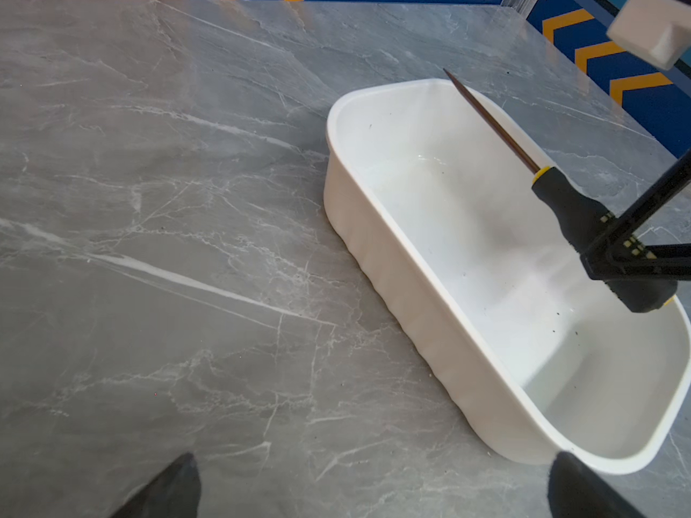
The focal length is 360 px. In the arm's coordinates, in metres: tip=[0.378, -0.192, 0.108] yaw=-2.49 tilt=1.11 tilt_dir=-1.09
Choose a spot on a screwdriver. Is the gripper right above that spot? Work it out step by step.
Screwdriver: at (581, 214)
Spot straight below the gripper: (312, 507)
Offset right in the picture ≈ 0.131 m
Offset up in the picture ≈ 0.135 m
Picture right, in the arm's axes = (cos(yaw), sin(yaw)) = (cos(-2.49), sin(-2.49)) = (-0.795, -0.606)
Picture up, in the arm's axes = (-sin(yaw), cos(yaw)) = (0.606, -0.795)
Move = offset right * picture right + offset up * picture up = 0.131 * (-0.795, -0.606) + 0.135 * (0.606, -0.795) = (-0.022, -0.187) m
Target = tip + move = (0.378, -0.192) + (-0.022, -0.187) = (0.356, -0.379) m
Length of the move = sqrt((-0.022)^2 + (-0.187)^2) = 0.188 m
Lined up (within 0.02 m)? 0.188 >= 0.02, so no
